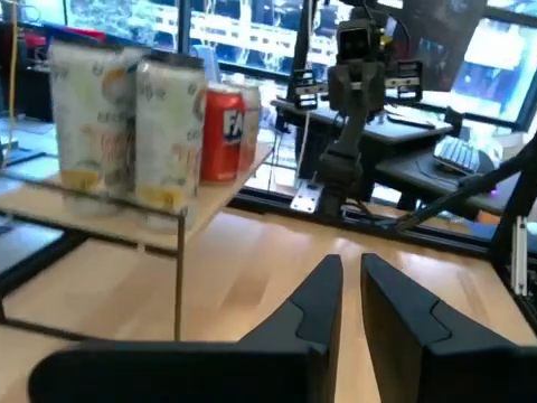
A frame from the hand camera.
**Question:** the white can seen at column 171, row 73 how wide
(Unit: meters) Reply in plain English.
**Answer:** Best guess: 0.054 m.

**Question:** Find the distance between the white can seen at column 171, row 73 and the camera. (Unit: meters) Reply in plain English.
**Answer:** I'd say 0.287 m.

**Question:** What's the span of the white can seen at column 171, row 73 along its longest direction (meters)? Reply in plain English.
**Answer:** Probably 0.137 m.

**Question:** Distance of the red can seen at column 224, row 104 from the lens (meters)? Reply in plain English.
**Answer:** Close to 0.426 m.

